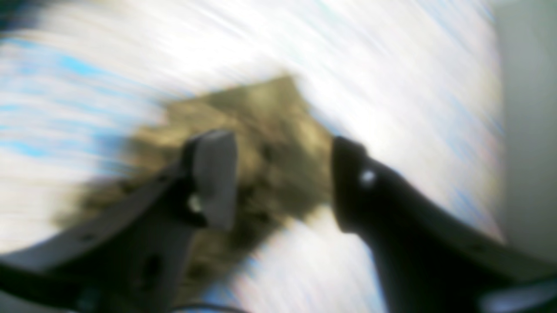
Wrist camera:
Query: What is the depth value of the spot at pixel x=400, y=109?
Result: approximately 34.8 cm
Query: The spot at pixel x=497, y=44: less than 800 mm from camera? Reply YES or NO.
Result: YES
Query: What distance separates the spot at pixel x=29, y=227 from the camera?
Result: approximately 18.8 cm
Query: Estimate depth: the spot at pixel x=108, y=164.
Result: approximately 20.6 cm
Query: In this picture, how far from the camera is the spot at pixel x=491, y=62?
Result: approximately 43.7 cm
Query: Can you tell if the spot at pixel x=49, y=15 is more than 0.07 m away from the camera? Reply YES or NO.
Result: YES
